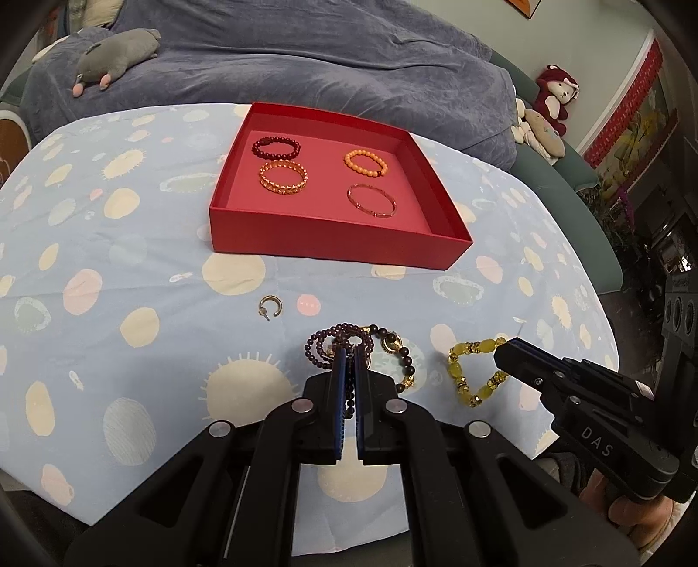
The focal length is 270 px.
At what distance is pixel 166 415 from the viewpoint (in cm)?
13.2

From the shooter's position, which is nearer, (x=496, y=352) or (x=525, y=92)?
(x=496, y=352)

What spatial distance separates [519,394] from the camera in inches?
8.88

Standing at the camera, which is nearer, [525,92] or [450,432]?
[450,432]

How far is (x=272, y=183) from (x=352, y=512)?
305 mm

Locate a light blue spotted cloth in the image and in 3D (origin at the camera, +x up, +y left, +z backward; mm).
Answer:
(131,261), at (19, 190, -177)

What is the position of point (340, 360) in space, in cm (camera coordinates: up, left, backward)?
(-3.2, 0.4, -11.0)

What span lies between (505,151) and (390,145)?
3.373 ft

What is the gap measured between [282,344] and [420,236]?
5.79 inches

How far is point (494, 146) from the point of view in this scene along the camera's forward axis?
99.7 centimetres

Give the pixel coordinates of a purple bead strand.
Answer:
(335,342)

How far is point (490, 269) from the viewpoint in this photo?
0.320 meters

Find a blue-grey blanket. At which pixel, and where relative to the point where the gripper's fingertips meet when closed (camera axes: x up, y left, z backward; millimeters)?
(306, 57), offset (1016, 189, -717)

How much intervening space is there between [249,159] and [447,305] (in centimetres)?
28.6

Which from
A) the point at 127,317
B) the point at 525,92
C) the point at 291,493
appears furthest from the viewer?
the point at 525,92

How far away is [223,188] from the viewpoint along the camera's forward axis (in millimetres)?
206

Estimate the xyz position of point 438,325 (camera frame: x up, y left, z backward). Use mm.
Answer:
(-40, -84, -243)

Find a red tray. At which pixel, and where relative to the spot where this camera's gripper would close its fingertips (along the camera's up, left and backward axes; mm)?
(331, 235), offset (73, 14, -83)

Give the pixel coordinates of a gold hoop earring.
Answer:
(271, 305)

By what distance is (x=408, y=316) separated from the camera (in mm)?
238

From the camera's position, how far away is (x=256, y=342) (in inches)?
7.21

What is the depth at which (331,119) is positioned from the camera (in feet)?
1.119
